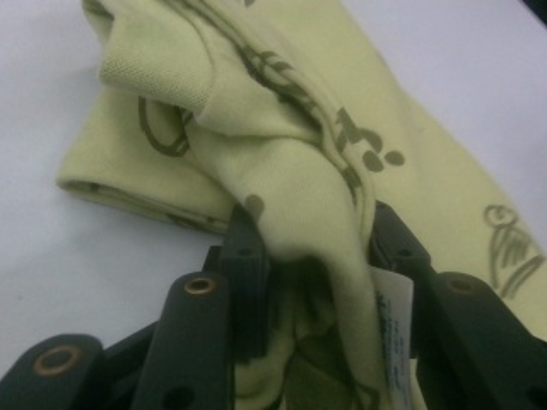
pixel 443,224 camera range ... 10.0 cm
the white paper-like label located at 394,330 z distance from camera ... 7.5 cm
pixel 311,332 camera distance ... 9.0 cm
